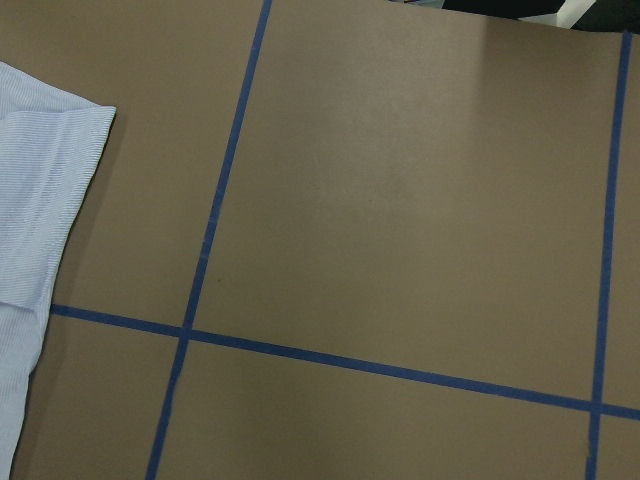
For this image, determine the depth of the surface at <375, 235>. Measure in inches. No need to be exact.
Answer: 19 in from the camera.
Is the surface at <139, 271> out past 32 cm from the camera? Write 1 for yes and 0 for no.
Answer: 1
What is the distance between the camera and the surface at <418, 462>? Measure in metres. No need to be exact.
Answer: Around 0.43 m.
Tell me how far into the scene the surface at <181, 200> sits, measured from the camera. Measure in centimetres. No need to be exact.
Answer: The depth is 48 cm.
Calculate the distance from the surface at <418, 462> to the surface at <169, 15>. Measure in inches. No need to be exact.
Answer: Best guess: 21 in.
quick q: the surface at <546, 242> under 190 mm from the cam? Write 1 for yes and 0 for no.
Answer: 0
